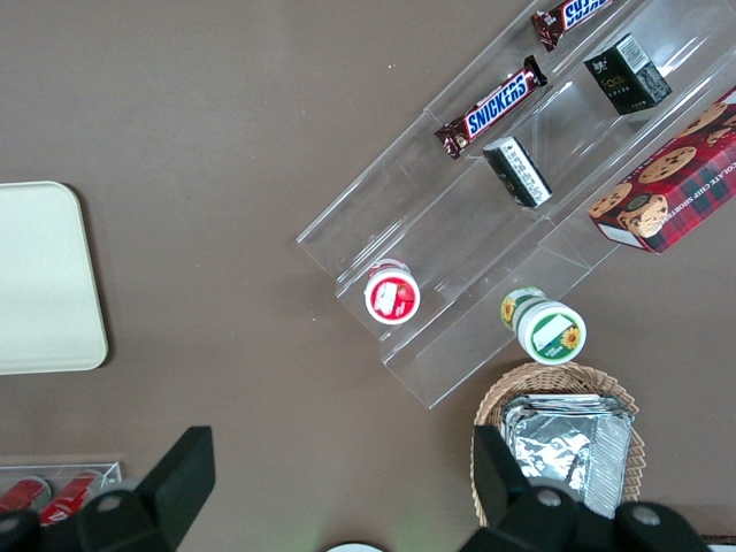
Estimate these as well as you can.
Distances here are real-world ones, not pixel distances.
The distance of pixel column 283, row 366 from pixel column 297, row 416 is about 7.8 cm.
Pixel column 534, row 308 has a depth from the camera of 38.5 cm.
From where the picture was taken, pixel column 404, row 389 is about 63.0 cm away.
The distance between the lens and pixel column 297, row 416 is 64.2 cm.
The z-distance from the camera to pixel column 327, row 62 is 53.7 cm.
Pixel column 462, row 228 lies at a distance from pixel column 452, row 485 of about 37.7 cm.
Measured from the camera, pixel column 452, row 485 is 66.7 cm away.
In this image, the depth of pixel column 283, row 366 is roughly 62.4 cm.
